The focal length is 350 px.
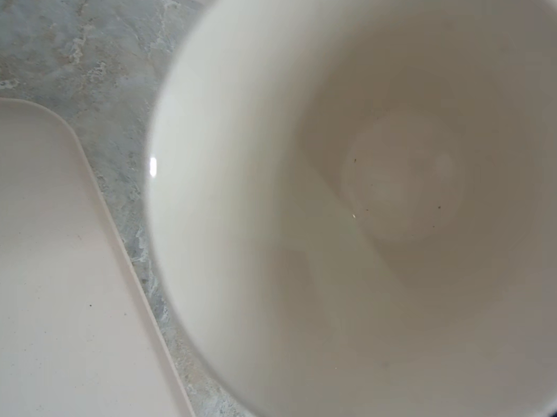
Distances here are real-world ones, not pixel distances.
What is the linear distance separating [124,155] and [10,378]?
19.7 centimetres

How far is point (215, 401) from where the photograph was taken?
0.35 metres

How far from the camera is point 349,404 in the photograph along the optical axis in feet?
0.23

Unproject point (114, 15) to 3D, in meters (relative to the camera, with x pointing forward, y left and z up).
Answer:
(0.457, 0.187, 0.216)

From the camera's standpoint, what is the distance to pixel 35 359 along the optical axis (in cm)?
27.4

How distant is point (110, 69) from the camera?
0.42 metres

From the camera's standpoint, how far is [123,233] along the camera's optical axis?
35.5cm

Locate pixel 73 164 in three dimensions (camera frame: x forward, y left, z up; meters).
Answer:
(0.344, 0.172, 0.037)

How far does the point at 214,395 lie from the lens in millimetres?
349

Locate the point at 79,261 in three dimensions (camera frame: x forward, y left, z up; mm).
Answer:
(318, 154, -39)

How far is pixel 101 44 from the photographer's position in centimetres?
42.5

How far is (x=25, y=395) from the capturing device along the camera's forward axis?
0.26 meters

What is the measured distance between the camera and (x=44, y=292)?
293mm

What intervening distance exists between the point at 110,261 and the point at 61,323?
0.189ft

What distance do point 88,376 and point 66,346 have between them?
2.6 cm

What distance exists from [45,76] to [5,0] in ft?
0.24

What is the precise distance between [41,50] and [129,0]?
158 millimetres
